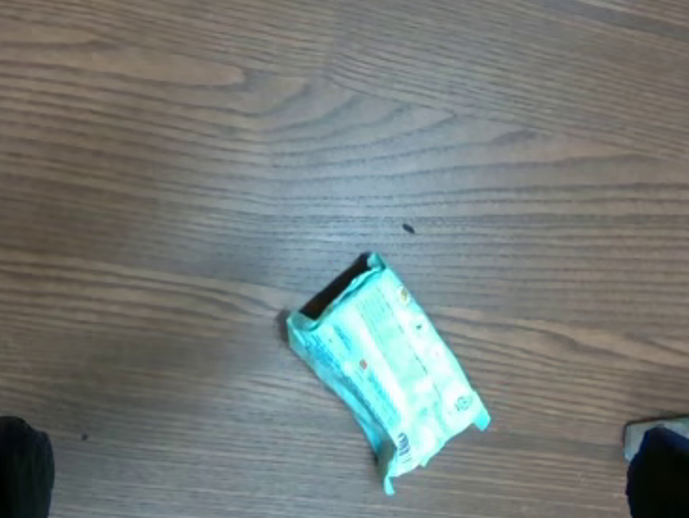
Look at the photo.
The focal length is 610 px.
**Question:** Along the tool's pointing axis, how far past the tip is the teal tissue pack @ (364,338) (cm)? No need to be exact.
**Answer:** 21 centimeters

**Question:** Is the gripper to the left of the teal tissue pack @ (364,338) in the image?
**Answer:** yes

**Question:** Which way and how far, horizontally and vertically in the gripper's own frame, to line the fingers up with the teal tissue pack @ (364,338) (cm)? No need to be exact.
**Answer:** right 2 centimeters / down 12 centimeters

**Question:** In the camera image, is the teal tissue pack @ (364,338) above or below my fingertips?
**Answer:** above

